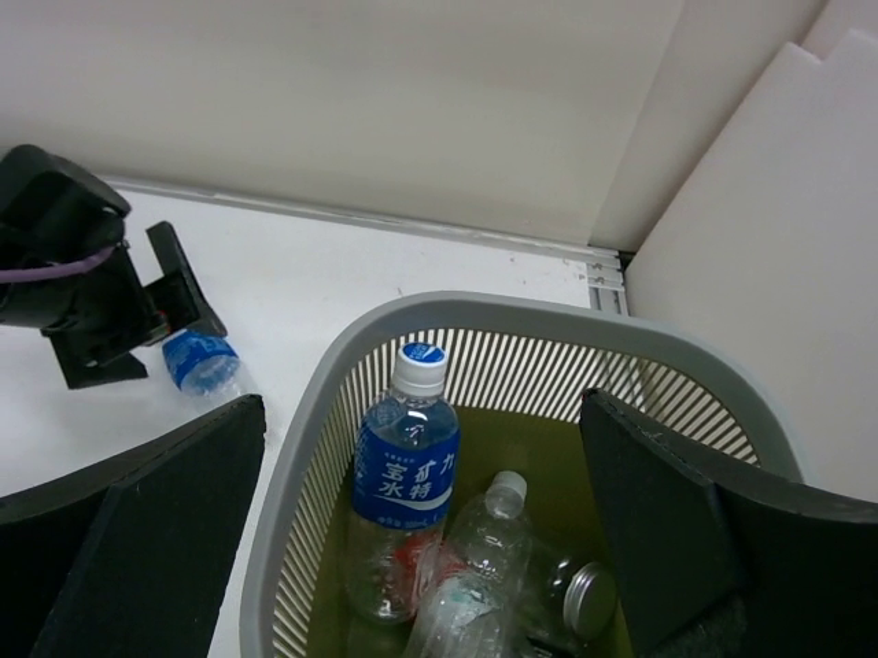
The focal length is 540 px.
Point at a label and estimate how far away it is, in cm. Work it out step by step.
Pixel: (404, 485)
Edges: (355, 475), (453, 482)
Span in pixels = √((453 - 355)² + (482 - 475)²) = 98 px
Actual span ≈ 6.0 cm
Distance from the camera = focal length × actual span / span in pixels = 540 × 6.0 / 98 = 33.1 cm
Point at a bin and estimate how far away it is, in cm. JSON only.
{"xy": [526, 357], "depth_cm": 33.6}
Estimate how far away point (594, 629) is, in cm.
40.0
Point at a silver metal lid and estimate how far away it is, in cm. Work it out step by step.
Pixel: (590, 599)
Edges: (575, 632), (606, 569)
Span in pixels = √((606 - 575)² + (632 - 569)²) = 70 px
Actual span ≈ 5.2 cm
Distance from the camera = focal length × actual span / span in pixels = 540 × 5.2 / 70 = 40.1 cm
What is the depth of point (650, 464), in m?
0.099
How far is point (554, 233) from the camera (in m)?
0.837
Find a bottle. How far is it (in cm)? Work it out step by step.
Pixel: (409, 431)
Edges: (355, 475), (451, 490)
Span in pixels = √((451 - 355)² + (490 - 475)²) = 97 px
Actual span ≈ 6.1 cm
Distance from the camera = focal length × actual span / span in pixels = 540 × 6.1 / 97 = 34.0 cm
